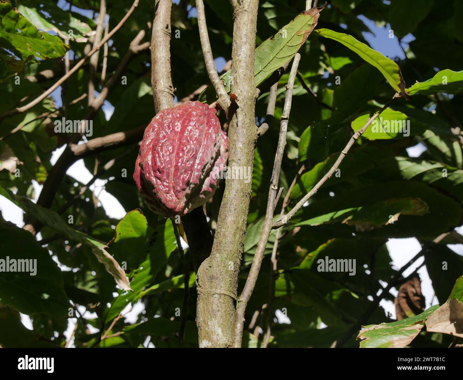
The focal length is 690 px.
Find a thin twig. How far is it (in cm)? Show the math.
Location: (269, 208)
Edge pixels: (236, 345), (299, 55)
Size in pixels = √((299 − 236)² + (345 − 55)²) = 297 px
Actual size ≈ 31.4 cm
Depth = focal length × actual size ÷ size in pixels = 690 × 31.4 ÷ 297 = 72.9 cm
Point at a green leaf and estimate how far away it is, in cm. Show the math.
Location: (372, 213)
Edge pixels: (294, 225), (427, 205)
Size in pixels = √((427 − 294)² + (225 − 205)²) = 134 px
Actual size ≈ 19.8 cm
Depth = focal length × actual size ÷ size in pixels = 690 × 19.8 ÷ 134 = 102.0 cm
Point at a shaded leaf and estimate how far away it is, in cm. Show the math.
Location: (274, 50)
Edge pixels: (207, 102), (322, 8)
Size in pixels = √((322 − 207)² + (102 − 8)²) = 149 px
Actual size ≈ 18.1 cm
Depth = focal length × actual size ÷ size in pixels = 690 × 18.1 ÷ 149 = 83.8 cm
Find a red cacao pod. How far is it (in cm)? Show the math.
Location: (180, 159)
Edge pixels: (160, 214), (201, 103)
Size in pixels = √((201 − 160)² + (214 − 103)²) = 118 px
Actual size ≈ 13.2 cm
Depth = focal length × actual size ÷ size in pixels = 690 × 13.2 ÷ 118 = 77.2 cm
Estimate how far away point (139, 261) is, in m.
1.004
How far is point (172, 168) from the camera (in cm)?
76.2
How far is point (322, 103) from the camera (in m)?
1.236
